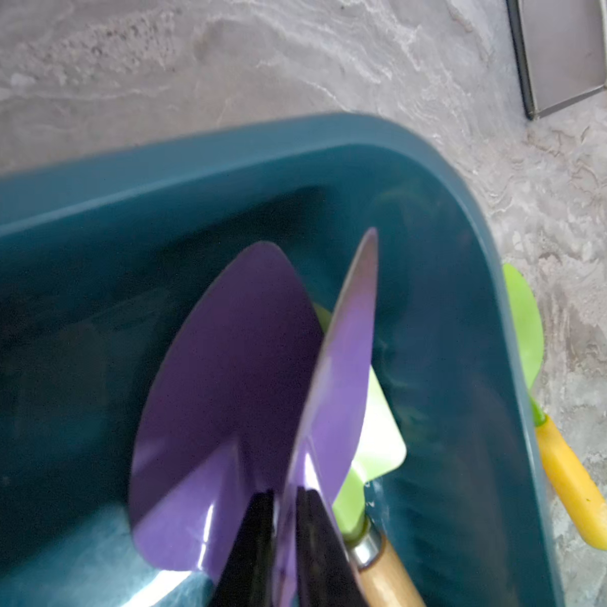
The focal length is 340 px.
I need to center on the yellow handle near (599,527). Shift left or right?
=> Looks like right.
Approach-axis distance from fingertips to the yellow handle near (599,527), please. (in millimetres)
=> 82 mm or so.
vertical offset of the yellow handle near (599,527) from the tool axis in the end effector's frame? (in millimetres)
=> 141 mm down.
